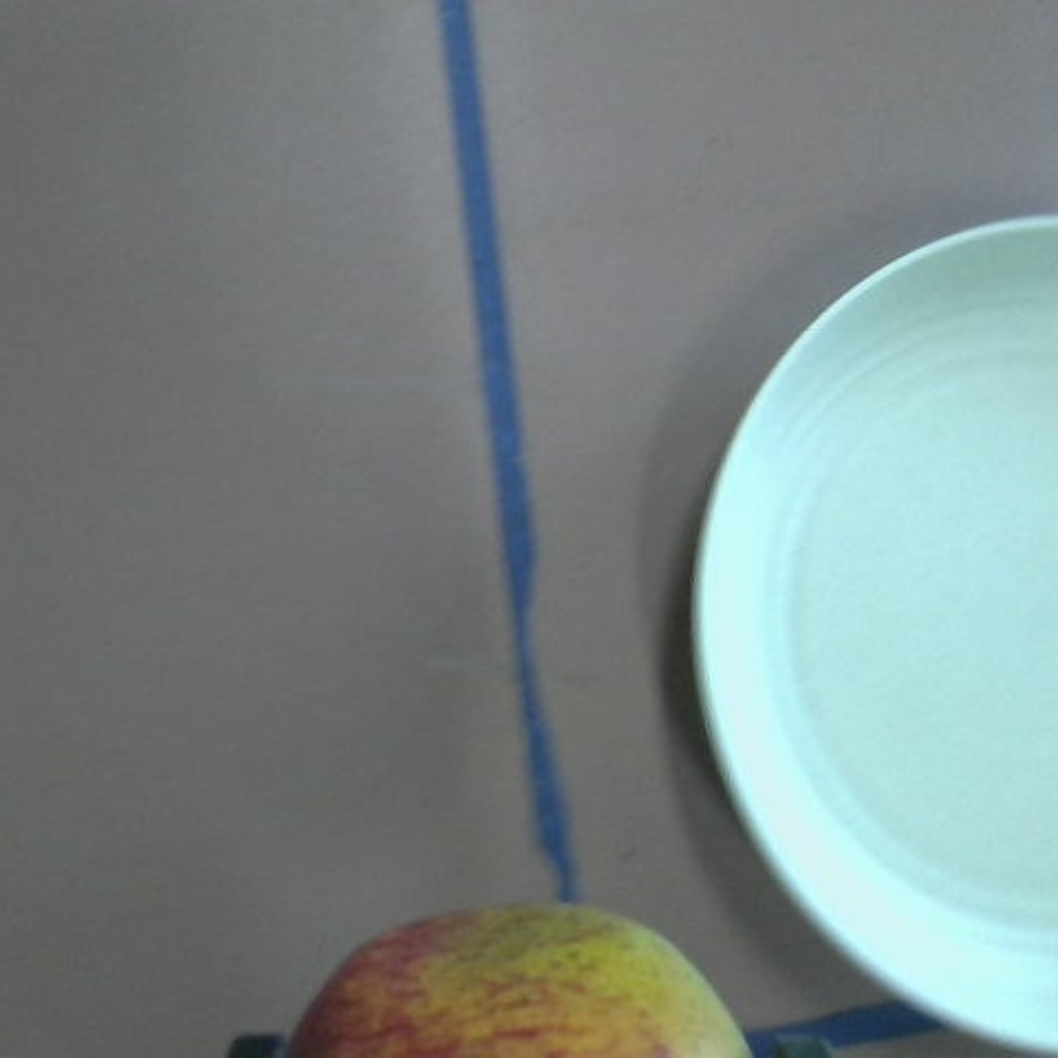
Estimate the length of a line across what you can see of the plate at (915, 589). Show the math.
Actual span ~ 20.4 cm
Opposite edges: (916, 252), (916, 1001)
Span in pixels = 1001 - 252 = 749 px
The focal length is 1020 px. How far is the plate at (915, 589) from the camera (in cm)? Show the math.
Depth = focal length * actual span / span in pixels = 1020 * 20.4 / 749 = 27.8 cm
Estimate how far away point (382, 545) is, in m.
0.303
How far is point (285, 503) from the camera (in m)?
0.303
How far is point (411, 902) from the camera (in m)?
0.291
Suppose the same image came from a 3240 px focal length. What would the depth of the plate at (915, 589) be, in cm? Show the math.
Depth = focal length * actual span / span in pixels = 3240 * 20.4 / 749 = 88.2 cm
